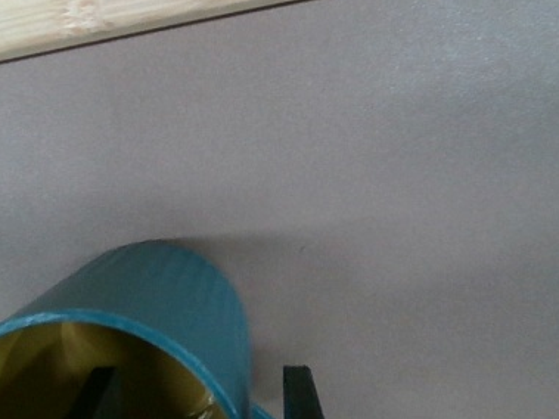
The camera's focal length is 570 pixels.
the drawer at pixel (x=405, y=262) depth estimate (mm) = Drawer not found.
distance camera to pixel (x=471, y=114) (mm) = 216
distance from camera to pixel (x=276, y=121) (mm) = 215
